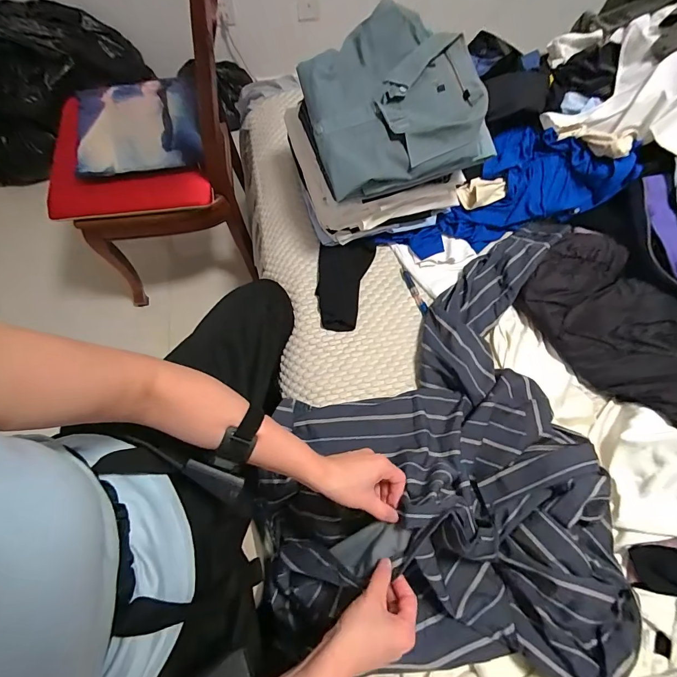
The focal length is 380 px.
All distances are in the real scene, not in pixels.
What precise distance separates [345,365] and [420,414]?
0.532ft

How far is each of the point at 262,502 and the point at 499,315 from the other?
537mm

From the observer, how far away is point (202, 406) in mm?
393

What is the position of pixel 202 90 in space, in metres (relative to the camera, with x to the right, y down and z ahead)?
(-0.347, -0.631, 0.933)

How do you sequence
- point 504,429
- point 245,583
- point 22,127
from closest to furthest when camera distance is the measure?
point 245,583 → point 504,429 → point 22,127

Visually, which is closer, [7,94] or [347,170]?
[347,170]

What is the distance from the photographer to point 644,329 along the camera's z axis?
2.303ft

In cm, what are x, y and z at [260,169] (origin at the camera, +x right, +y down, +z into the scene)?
(-19.6, -42.3, 92.6)

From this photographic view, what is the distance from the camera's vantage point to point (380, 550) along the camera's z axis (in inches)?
18.86

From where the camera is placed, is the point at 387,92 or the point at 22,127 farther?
the point at 22,127

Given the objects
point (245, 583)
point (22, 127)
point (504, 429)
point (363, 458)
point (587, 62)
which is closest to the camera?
point (363, 458)

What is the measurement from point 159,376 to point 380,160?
1.581ft

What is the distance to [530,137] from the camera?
33.44 inches

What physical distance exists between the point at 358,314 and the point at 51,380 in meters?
0.54

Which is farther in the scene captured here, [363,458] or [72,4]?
[72,4]

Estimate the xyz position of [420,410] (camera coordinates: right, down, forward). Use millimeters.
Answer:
(134, 117, 630)

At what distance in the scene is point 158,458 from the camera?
431mm

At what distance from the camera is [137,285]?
47.86 inches

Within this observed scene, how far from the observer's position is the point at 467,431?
608mm

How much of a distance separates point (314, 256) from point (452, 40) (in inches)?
17.47

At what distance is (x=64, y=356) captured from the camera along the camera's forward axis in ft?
0.94

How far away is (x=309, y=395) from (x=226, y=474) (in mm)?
284

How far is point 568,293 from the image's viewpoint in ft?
2.37
